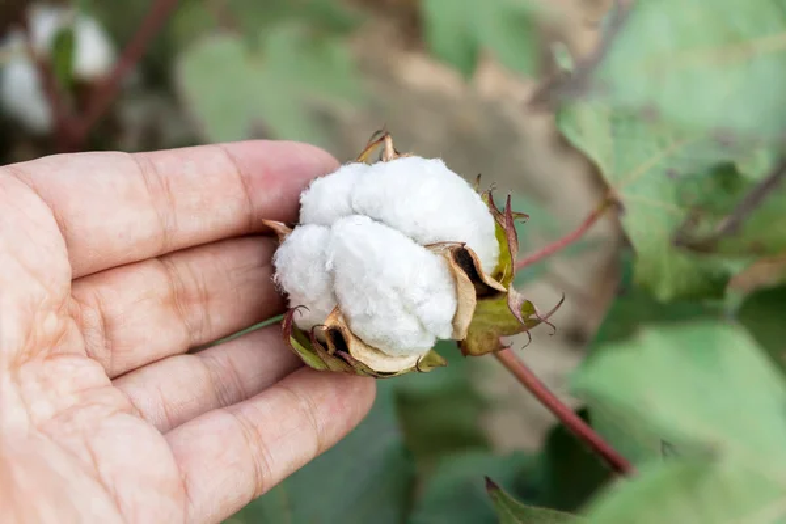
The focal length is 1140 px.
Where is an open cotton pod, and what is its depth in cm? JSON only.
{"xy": [398, 267], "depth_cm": 23.1}
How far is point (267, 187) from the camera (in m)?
0.270
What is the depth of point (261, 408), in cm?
24.9
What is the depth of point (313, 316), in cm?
24.1
